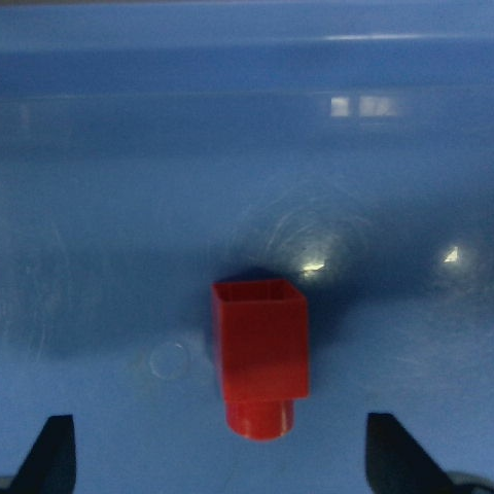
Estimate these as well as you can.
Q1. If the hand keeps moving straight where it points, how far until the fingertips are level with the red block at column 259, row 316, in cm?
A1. I'd say 1.2 cm.

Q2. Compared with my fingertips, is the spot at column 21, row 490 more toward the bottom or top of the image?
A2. The spot at column 21, row 490 is nearer the bottom of the image than the fingertips.

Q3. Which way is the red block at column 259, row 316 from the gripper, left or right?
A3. The red block at column 259, row 316? right.

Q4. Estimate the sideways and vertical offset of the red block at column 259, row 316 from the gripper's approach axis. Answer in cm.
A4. It's 1.4 cm right and 3.3 cm up.

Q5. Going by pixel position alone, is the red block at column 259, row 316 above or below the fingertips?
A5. The red block at column 259, row 316 appears above the fingertips in the shot.

